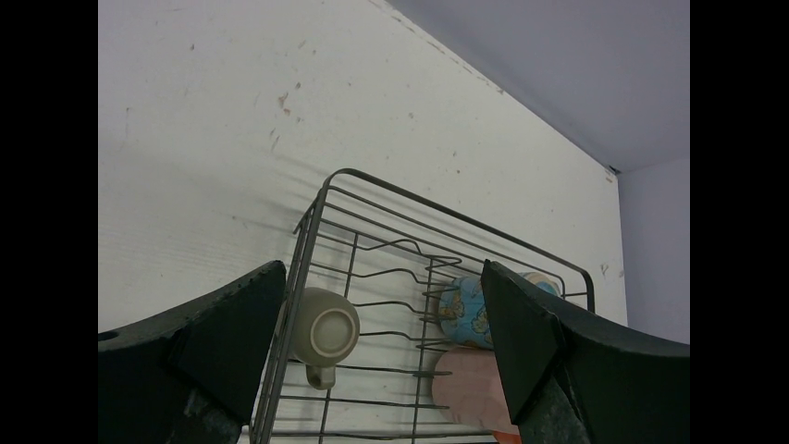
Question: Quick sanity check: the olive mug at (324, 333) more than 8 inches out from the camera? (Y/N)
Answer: Y.

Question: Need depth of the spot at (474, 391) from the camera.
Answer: 14.4 inches.

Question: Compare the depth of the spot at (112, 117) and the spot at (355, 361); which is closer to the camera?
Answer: The spot at (112, 117).

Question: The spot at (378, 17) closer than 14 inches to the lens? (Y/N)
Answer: N.

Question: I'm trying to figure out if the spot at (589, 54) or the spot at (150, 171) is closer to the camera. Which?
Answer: The spot at (150, 171).

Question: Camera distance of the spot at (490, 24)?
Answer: 22.2 inches.

